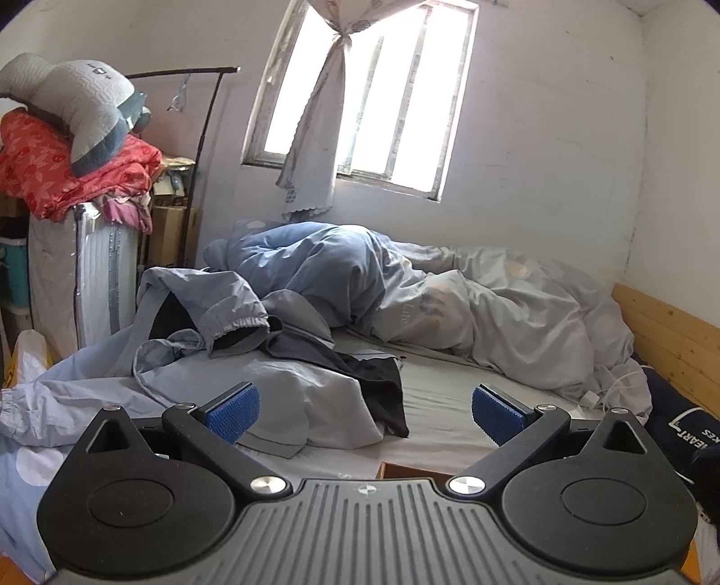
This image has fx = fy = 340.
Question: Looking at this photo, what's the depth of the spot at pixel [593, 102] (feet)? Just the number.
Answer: 4.0

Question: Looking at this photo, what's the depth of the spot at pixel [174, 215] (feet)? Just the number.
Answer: 3.9

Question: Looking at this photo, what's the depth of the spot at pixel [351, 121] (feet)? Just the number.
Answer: 4.5

